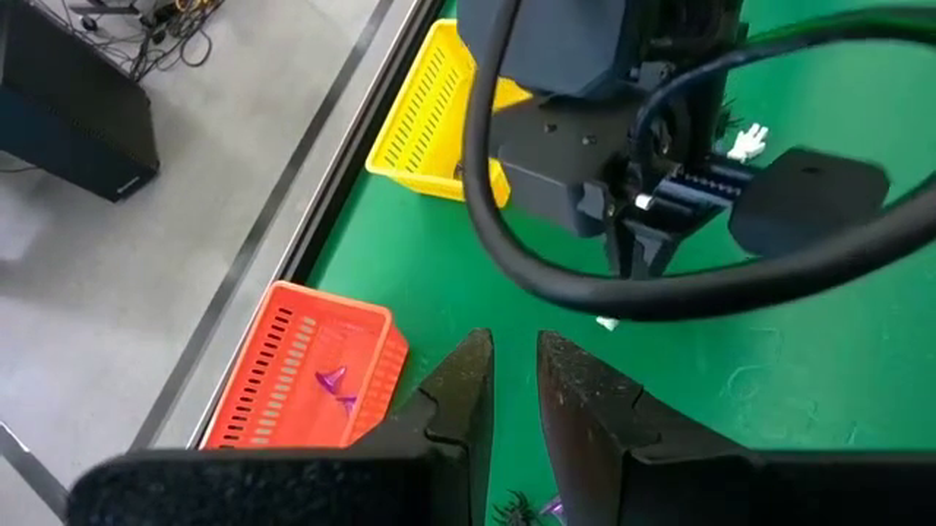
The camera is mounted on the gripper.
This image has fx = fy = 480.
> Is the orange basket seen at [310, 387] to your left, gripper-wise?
Yes
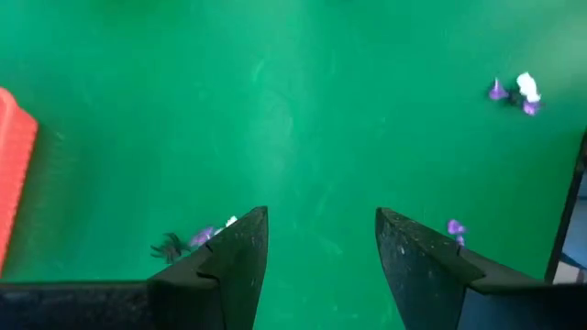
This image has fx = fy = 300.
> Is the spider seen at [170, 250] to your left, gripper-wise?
Yes
